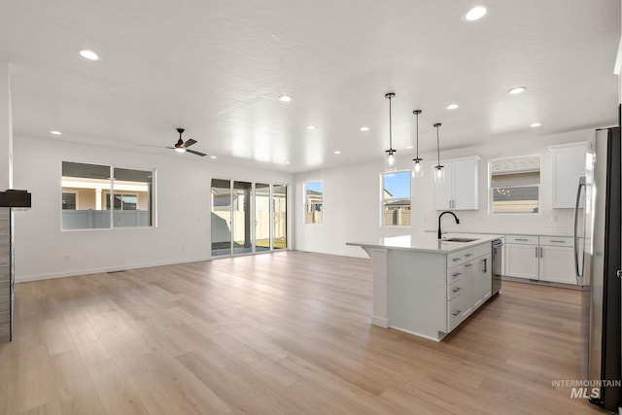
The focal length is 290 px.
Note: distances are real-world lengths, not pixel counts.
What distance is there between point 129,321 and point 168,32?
10.2ft

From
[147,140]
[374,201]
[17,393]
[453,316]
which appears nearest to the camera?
[17,393]

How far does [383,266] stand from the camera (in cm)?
329

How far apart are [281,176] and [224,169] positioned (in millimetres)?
2117

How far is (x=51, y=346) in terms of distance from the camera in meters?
2.80

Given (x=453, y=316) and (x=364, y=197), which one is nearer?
(x=453, y=316)

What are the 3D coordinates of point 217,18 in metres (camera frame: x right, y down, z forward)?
(-0.69, -1.39, 2.15)

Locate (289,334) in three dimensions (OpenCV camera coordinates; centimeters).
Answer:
(-23, 133, 306)

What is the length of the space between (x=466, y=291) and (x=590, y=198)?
1651mm

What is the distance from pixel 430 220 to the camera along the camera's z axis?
6891mm

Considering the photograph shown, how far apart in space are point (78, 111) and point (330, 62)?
12.2 feet

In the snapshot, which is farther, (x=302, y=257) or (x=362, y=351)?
(x=302, y=257)

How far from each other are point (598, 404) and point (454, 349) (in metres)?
0.97

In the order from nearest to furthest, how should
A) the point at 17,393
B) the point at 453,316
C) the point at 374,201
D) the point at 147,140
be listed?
1. the point at 17,393
2. the point at 453,316
3. the point at 147,140
4. the point at 374,201

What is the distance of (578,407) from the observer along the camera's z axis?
1.93 metres

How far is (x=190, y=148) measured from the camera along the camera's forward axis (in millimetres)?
6457

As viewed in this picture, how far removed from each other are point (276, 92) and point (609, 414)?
390cm

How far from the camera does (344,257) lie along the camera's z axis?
27.8 ft

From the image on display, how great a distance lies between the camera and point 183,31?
90.4 inches

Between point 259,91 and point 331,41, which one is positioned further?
point 259,91

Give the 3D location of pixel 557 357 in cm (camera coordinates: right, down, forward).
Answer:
(218, 133, 259)

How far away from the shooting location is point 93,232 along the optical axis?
20.4 feet

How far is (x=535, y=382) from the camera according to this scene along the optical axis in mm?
2211
